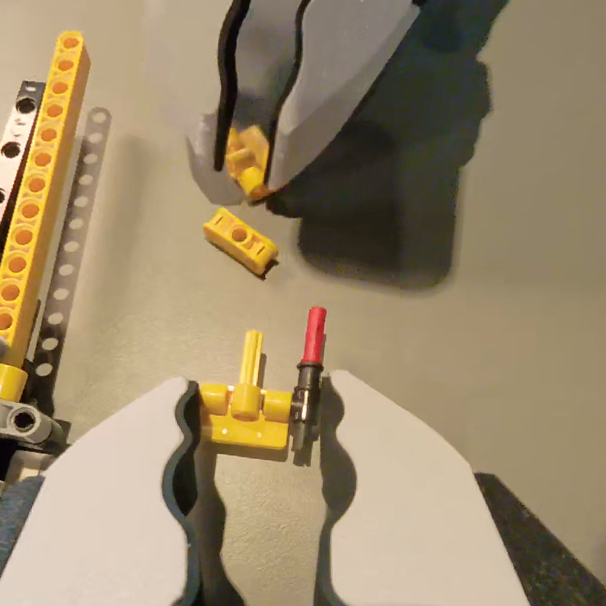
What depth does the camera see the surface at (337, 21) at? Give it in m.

Approximately 0.144 metres.

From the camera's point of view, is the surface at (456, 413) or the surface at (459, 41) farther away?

The surface at (459, 41).

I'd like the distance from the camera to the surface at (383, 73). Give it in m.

Approximately 0.207 metres.

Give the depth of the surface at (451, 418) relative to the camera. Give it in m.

Approximately 0.151 metres.

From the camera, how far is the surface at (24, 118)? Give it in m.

Approximately 0.169 metres.

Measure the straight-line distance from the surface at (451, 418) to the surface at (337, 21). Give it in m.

Approximately 0.103 metres.

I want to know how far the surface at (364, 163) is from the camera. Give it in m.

Approximately 0.189 metres.

